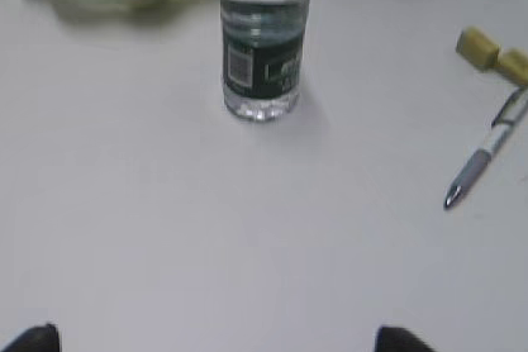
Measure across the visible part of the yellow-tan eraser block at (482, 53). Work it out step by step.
True size: about 3.4 cm
Edges: (460, 35), (495, 63)
Size in pixels = sqrt((495 - 460)^2 + (63 - 35)^2) = 45 px
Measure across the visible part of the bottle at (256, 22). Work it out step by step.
True size: about 5.4 cm
Edges: (223, 22), (305, 22)
Size in pixels = 305 - 223 = 82 px
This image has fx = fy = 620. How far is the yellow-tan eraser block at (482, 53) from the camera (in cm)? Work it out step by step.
Distance = focal length * true size / size in pixels = 620 * 3.4 / 45 = 46.8 cm
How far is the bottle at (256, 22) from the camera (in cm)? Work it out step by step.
Distance = focal length * true size / size in pixels = 620 * 5.4 / 82 = 40.8 cm
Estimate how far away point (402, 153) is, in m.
0.447
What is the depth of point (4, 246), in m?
0.413
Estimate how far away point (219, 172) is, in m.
0.444
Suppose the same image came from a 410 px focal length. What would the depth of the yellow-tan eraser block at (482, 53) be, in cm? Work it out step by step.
Distance = focal length * true size / size in pixels = 410 * 3.4 / 45 = 31.0 cm
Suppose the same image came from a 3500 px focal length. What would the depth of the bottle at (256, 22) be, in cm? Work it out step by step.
Distance = focal length * true size / size in pixels = 3500 * 5.4 / 82 = 230.5 cm
